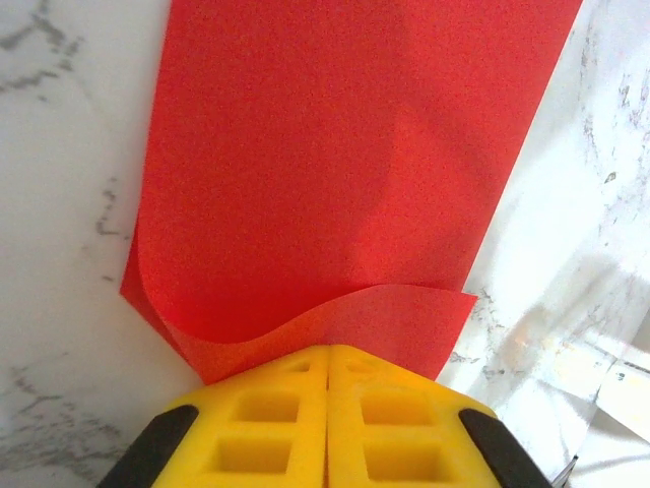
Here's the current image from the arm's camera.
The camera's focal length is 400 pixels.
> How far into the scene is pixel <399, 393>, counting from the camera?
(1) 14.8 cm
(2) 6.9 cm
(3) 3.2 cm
(2) 6.9 cm
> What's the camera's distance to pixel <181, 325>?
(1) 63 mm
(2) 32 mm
(1) 63 mm
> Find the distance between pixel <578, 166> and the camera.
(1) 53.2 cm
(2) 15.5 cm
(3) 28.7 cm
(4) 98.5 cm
(2) 15.5 cm
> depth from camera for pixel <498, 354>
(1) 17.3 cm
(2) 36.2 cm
(1) 17.3 cm
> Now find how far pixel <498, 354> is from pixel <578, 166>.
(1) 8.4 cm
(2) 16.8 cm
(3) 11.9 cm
(1) 8.4 cm
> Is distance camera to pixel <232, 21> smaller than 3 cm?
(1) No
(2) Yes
(1) No
